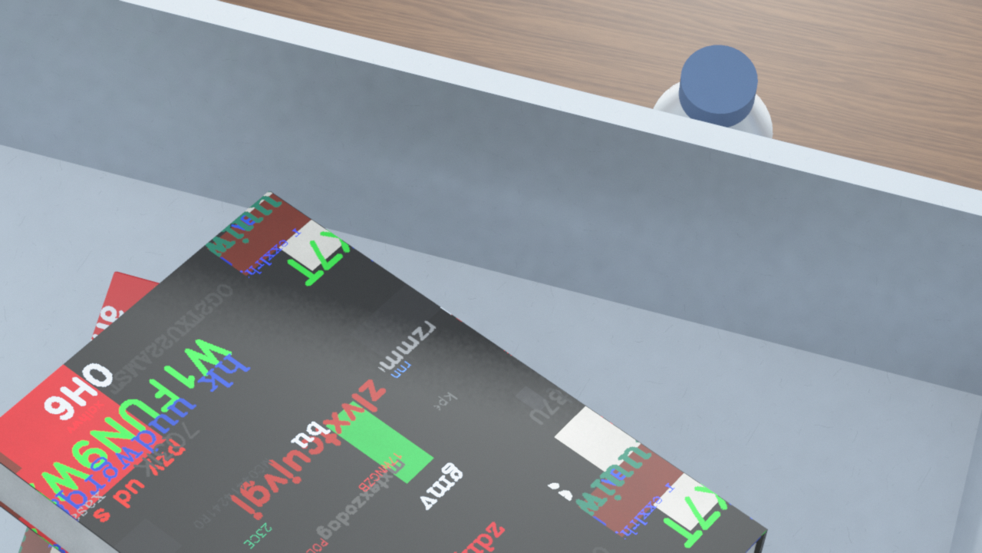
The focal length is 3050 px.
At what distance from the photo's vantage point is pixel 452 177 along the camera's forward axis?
123.1 cm

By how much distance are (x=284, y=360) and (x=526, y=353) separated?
6.91 inches

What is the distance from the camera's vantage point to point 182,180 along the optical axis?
51.58 inches

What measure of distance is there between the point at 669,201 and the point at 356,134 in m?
0.129

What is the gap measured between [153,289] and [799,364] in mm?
292

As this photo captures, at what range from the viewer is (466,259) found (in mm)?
1304

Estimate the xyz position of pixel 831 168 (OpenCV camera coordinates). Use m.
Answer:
(0.127, -0.040, 1.142)

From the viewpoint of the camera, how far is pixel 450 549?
1094 millimetres

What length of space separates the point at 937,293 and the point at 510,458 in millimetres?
198

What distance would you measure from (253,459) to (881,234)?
258 mm

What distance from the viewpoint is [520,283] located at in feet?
4.279

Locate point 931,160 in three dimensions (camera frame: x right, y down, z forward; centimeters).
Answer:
(33.2, -8.7, 229.3)

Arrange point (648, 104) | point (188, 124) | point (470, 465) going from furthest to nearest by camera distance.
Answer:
point (648, 104)
point (188, 124)
point (470, 465)

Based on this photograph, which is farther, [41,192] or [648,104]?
[648,104]

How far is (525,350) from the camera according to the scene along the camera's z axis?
1.292 m

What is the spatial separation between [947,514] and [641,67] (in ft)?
3.586

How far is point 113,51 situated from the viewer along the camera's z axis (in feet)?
3.976

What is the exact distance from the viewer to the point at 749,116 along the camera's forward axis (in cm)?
119.8

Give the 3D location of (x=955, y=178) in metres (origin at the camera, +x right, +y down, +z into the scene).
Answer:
(0.349, -0.073, 2.288)

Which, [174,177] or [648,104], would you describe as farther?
[648,104]

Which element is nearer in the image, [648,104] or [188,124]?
[188,124]

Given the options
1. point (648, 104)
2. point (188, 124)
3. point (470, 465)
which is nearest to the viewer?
point (470, 465)

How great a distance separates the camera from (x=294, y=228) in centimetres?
118.4
